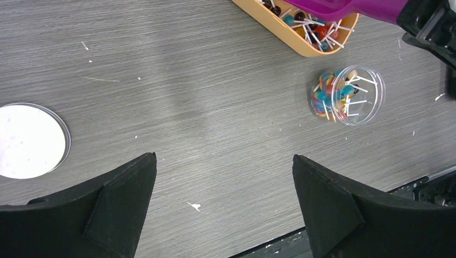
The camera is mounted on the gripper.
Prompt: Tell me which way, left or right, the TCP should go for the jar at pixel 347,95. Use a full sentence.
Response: Relative to the end effector, the jar at pixel 347,95 falls on the right.

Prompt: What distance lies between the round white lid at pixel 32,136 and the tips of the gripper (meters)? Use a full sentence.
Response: The Euclidean distance from the gripper fingertips to the round white lid at pixel 32,136 is 0.238 m.

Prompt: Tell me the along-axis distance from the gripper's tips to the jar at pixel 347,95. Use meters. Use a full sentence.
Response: The gripper's remaining advance to be level with the jar at pixel 347,95 is 0.166 m.

